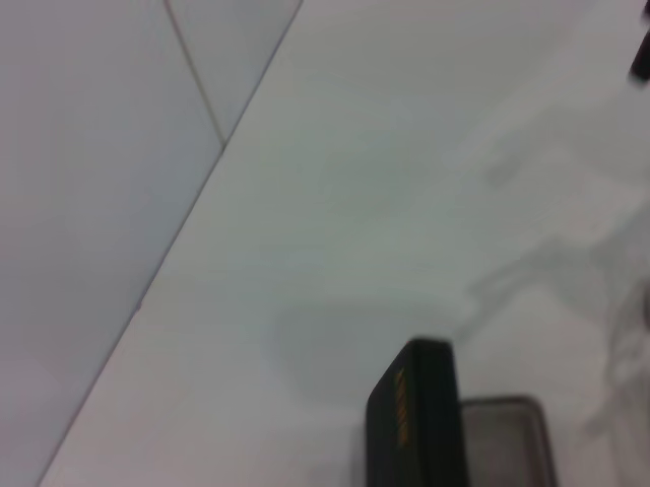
**Need depth of the spot at pixel (253,425) from the camera. [inches] Tell me briefly.**
Close to 12.4 inches.

**Identify whichever of the spot at pixel (261,420) and the spot at pixel (346,168) lies farther from the camera. Answer in a sentence.**
I'd go with the spot at pixel (346,168).

**Quick one: depth of the spot at pixel (566,412) in inches? Answer in a sentence.**
The camera is 11.5 inches from the spot at pixel (566,412).

